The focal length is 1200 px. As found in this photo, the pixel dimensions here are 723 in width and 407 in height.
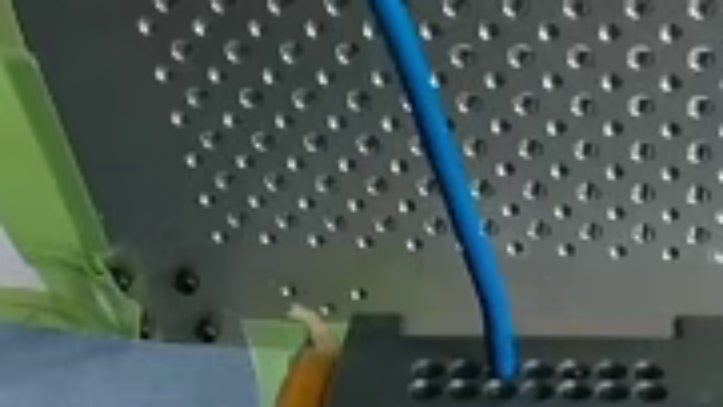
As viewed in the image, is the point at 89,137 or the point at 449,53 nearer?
the point at 449,53

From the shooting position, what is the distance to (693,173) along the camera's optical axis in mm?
416

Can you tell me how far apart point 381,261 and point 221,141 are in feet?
0.261

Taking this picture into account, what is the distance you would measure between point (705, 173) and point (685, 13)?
6.7cm

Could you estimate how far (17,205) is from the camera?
20.18 inches

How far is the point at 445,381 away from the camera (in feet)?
0.393

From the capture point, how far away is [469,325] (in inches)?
19.71

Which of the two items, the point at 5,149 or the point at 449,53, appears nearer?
the point at 449,53

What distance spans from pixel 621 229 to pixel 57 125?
217mm

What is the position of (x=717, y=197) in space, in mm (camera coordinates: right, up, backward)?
(128, 2, -421)

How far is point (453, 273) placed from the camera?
48.0 cm

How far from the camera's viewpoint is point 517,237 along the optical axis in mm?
459

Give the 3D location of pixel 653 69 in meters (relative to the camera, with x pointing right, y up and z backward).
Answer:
(0.097, 0.045, -0.392)

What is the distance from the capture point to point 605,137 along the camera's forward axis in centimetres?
41.6

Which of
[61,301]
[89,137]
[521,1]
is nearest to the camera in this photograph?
[521,1]

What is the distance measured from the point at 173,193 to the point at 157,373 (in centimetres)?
17.2

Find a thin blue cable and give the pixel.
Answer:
[397,37]

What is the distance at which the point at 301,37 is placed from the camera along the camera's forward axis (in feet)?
1.375
